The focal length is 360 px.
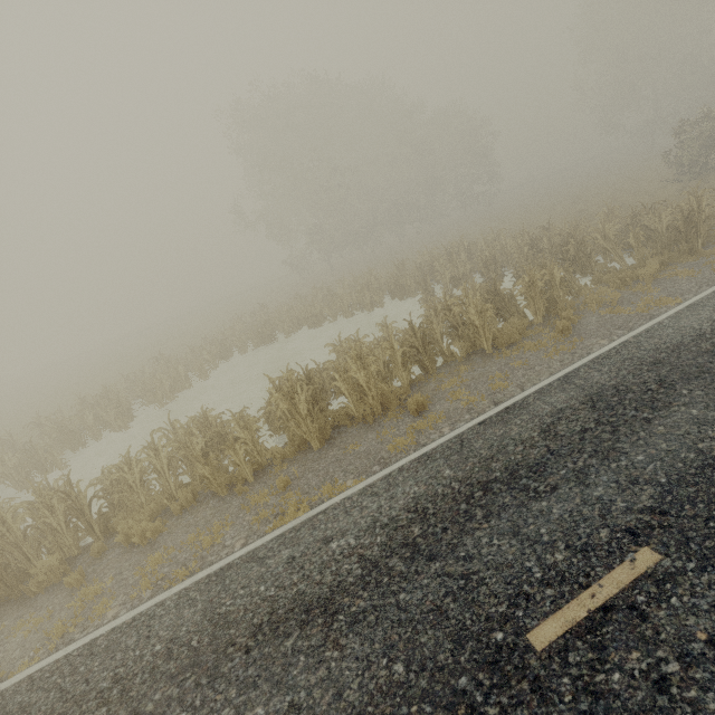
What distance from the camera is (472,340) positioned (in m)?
10.5

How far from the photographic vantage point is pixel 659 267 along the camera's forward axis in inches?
458

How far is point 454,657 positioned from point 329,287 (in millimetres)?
22349

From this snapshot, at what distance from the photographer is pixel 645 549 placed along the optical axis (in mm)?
4086

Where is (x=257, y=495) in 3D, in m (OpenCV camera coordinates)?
(-2.18, 3.00, 7.78)

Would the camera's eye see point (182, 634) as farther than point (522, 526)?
Yes

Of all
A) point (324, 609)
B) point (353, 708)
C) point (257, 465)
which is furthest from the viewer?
point (257, 465)

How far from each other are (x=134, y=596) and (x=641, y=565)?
7.81 meters

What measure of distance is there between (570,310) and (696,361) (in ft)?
12.6

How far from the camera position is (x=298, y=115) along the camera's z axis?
30.9 m

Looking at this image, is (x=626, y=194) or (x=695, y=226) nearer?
(x=695, y=226)

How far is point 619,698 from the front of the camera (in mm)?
3105

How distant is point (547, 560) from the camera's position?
4.34 metres

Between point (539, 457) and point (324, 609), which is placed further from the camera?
point (539, 457)

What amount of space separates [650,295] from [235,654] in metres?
12.7

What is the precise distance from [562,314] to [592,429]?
17.4 ft

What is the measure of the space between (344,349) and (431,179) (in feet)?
103

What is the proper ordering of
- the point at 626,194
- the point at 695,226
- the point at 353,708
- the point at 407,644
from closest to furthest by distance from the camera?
the point at 353,708, the point at 407,644, the point at 695,226, the point at 626,194

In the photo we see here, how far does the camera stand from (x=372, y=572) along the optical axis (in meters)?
5.02

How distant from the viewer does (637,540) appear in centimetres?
420
